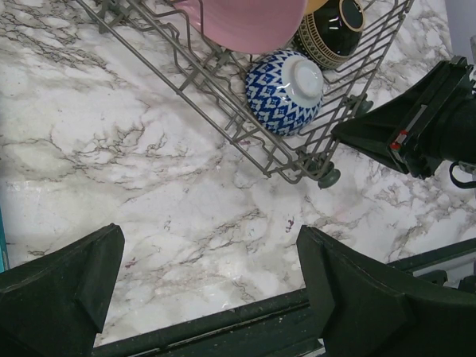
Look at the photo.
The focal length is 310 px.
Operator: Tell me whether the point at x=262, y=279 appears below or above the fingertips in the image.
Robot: Below
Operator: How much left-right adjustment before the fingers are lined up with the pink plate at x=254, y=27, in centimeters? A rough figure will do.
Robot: Right: 4 centimeters
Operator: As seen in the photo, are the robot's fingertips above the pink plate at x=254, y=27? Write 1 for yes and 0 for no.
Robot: 0
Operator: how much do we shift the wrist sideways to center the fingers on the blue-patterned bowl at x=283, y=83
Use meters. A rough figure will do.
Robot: Right: 0.08 meters
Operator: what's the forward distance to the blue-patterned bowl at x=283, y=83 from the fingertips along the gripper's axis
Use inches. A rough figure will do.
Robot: 10 inches
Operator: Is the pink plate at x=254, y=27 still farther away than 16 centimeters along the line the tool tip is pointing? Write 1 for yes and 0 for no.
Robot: 1
